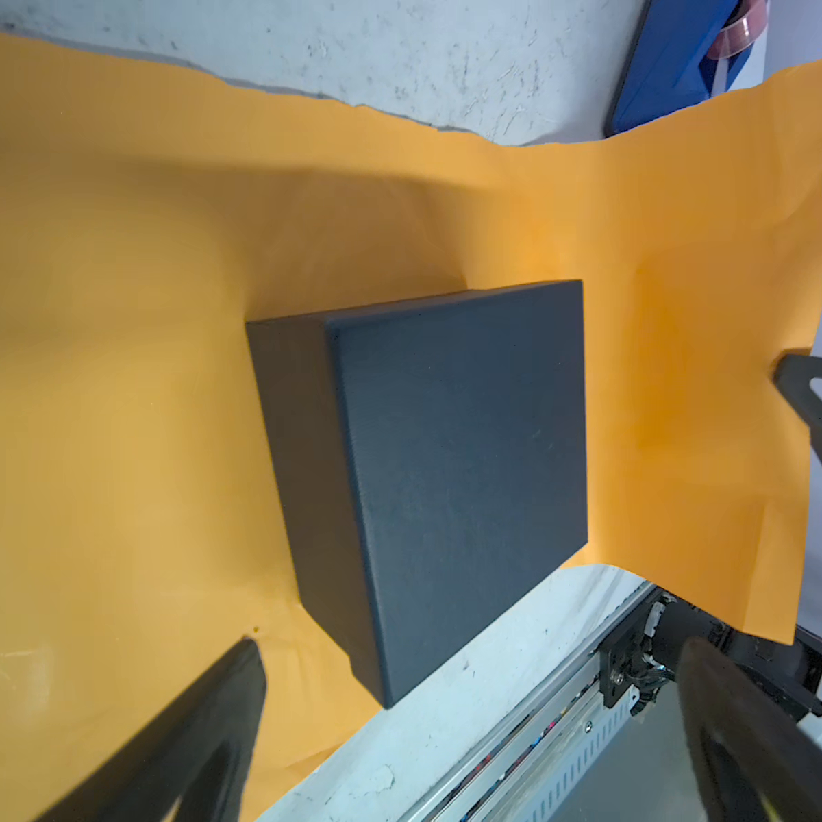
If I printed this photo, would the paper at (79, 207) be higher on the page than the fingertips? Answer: yes
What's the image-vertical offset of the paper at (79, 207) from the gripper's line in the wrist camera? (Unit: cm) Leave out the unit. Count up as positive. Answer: 7.4
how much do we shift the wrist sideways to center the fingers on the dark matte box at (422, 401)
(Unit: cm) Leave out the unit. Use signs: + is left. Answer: 1.7
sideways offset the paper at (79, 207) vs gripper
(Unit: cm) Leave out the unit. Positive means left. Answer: 12.5
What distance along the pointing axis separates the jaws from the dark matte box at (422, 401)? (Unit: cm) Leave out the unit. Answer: 8.1
